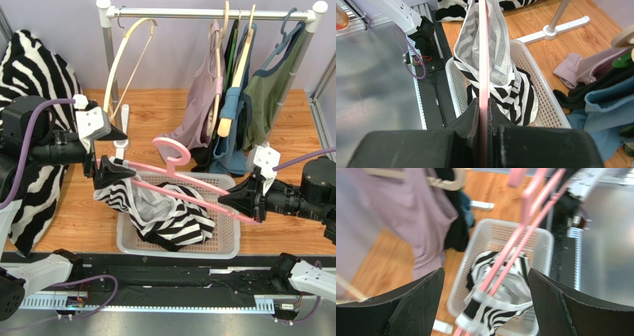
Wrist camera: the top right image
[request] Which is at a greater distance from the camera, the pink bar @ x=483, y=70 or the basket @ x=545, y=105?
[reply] The basket.
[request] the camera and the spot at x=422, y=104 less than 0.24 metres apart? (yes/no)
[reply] No.
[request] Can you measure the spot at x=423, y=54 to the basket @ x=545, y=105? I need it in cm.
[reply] About 47.4 centimetres.
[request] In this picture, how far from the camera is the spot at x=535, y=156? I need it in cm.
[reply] About 3.0 centimetres.
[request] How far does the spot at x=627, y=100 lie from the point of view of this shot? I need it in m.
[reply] About 0.220 metres.
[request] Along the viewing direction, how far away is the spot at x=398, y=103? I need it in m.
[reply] About 0.531 metres.
